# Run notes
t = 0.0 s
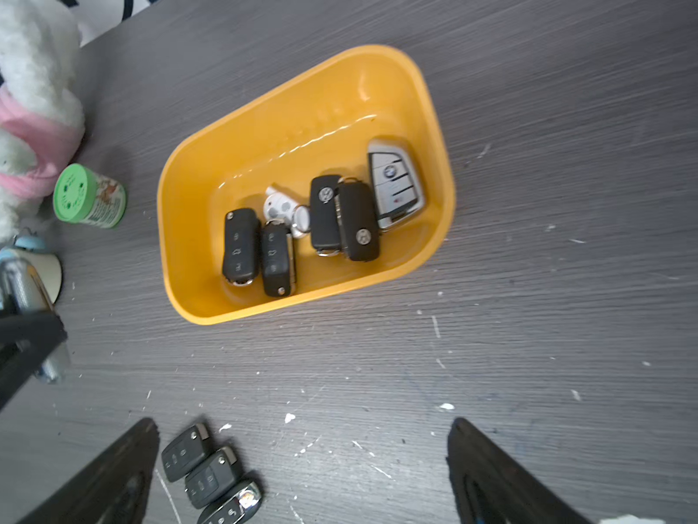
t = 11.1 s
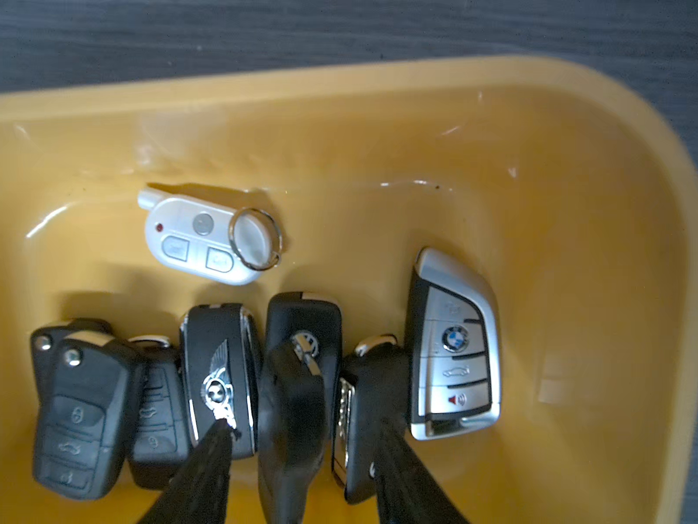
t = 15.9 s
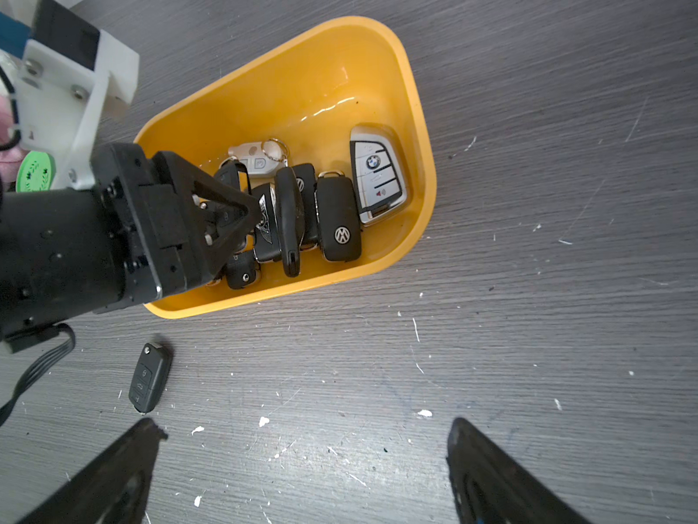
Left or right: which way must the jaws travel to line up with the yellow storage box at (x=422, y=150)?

Right

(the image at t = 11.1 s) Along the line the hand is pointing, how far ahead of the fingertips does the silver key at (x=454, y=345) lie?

About 3.0 cm

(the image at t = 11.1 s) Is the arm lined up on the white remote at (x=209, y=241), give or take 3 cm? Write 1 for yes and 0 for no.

0

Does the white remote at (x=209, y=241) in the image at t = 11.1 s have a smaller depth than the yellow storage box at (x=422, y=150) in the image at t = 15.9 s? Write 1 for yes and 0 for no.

1

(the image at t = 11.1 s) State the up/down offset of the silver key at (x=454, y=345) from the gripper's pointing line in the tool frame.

0.8 cm up

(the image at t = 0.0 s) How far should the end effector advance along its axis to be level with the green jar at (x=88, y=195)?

About 28.7 cm

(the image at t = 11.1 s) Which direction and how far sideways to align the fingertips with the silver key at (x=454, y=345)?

5.7 cm right

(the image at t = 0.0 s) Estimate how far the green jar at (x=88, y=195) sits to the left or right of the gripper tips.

27.2 cm left

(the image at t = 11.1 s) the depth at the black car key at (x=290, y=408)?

About 8.9 cm

